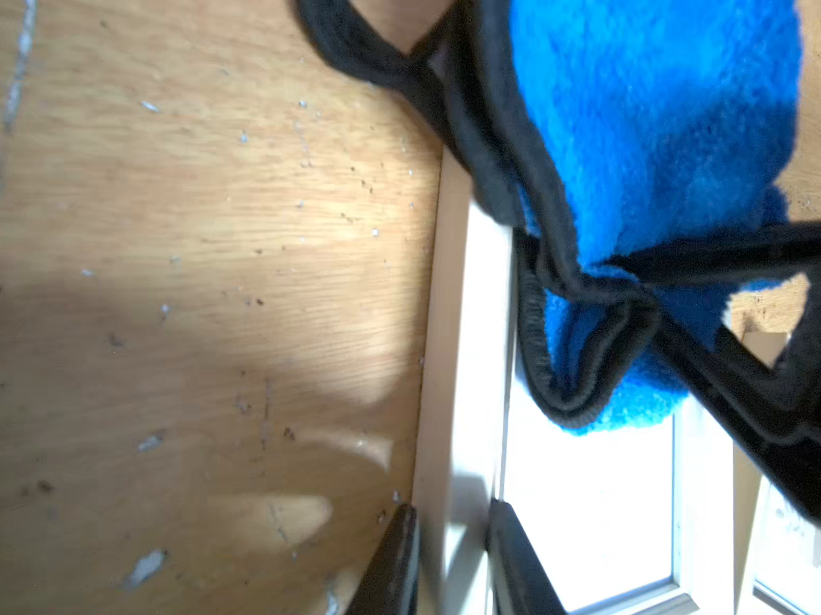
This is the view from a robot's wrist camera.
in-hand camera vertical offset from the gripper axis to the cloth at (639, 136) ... up 9 cm
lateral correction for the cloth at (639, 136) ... right 5 cm
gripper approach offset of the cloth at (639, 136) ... 4 cm
